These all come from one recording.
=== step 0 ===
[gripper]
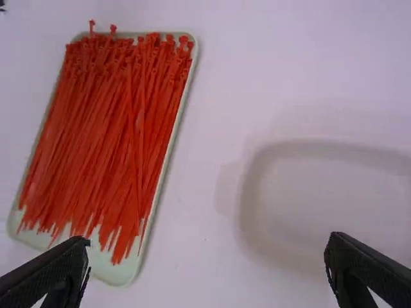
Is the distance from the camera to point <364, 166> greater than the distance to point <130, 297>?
No
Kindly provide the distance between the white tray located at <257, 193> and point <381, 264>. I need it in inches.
9.4 in
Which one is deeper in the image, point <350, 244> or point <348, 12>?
Point <348, 12>
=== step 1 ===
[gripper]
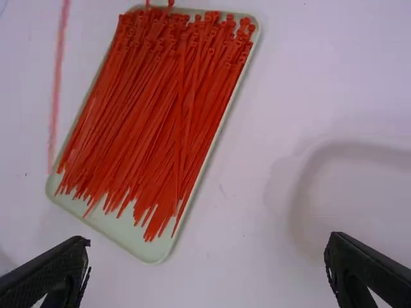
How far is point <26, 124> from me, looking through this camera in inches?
19.6 in
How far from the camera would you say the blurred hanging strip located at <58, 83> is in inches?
19.3 in
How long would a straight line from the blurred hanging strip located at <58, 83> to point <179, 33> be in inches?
10.6 in
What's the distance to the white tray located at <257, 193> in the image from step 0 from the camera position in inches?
12.0 in
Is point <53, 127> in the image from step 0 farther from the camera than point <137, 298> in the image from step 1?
Yes
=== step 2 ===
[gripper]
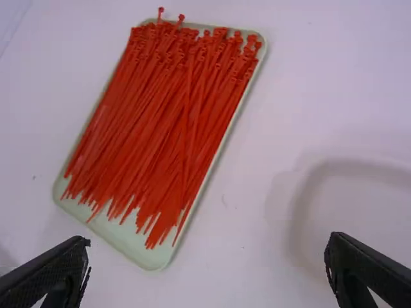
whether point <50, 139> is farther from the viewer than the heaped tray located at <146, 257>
Yes
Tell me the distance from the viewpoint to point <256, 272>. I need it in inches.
11.6 in
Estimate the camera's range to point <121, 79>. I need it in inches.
17.6 in
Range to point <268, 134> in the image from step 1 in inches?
12.6 in
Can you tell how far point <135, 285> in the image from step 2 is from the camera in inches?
13.6 in
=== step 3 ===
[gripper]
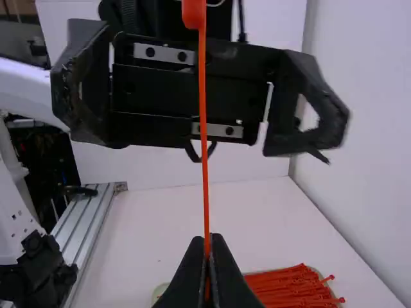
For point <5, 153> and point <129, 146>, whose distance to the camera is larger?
Point <5, 153>
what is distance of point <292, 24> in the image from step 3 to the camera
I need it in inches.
30.6 in
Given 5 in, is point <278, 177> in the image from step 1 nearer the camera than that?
No
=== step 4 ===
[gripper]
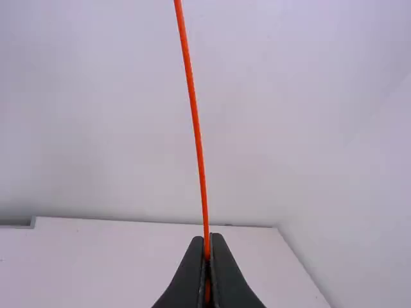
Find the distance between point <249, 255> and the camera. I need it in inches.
29.5 in
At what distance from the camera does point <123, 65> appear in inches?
16.8 in
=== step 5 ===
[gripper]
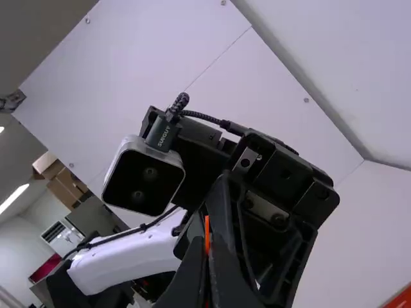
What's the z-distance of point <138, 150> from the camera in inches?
5.7 in
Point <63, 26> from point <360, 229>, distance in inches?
42.5 in
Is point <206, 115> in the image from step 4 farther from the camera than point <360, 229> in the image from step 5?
No
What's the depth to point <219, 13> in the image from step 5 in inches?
31.5 in
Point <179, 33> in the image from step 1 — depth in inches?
15.7 in
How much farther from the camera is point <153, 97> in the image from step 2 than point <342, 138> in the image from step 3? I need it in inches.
12.2 in
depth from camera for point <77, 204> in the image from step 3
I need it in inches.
30.8 in
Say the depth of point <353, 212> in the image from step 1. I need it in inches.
10.5 in
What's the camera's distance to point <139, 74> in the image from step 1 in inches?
15.9 in
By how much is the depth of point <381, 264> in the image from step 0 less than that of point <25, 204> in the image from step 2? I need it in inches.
15.8 in
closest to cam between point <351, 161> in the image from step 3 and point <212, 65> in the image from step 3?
Point <212, 65> in the image from step 3
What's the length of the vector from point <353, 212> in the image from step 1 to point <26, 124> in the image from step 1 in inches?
22.8 in
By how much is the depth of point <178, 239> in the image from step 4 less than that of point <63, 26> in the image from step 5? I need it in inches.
5.6 in
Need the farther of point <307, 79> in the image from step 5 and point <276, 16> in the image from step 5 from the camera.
Point <307, 79> in the image from step 5
